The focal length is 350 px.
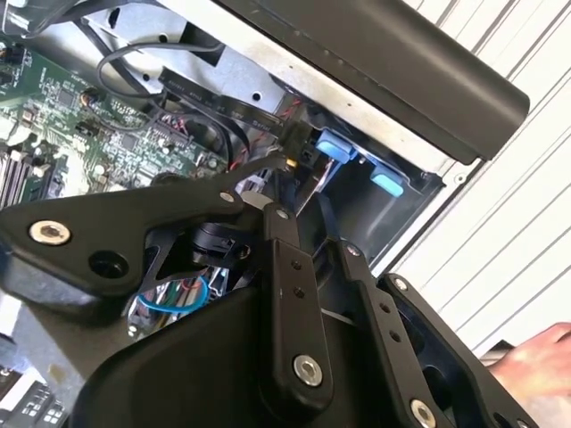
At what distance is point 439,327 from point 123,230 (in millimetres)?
91

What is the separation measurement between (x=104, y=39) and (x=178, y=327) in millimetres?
292

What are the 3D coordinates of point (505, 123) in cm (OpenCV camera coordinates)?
(9.2, -3.7, 14.6)

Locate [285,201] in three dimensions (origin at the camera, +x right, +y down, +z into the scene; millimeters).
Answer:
(1, -5, 143)

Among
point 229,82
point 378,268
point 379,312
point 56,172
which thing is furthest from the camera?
point 56,172

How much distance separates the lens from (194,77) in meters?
0.210

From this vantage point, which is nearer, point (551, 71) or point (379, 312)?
point (379, 312)

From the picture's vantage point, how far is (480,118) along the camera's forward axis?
0.478 feet

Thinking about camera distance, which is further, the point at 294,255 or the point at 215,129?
the point at 215,129

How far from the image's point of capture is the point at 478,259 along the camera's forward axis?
0.368m

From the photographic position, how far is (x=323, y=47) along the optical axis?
0.136 metres

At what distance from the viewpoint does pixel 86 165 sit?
12.54 inches

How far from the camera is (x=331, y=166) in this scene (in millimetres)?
185

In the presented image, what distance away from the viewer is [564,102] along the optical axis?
295 mm

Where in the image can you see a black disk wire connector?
(299, 144)

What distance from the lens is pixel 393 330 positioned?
0.089m

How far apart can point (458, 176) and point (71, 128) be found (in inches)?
12.07

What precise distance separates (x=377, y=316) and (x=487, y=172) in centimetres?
29.5
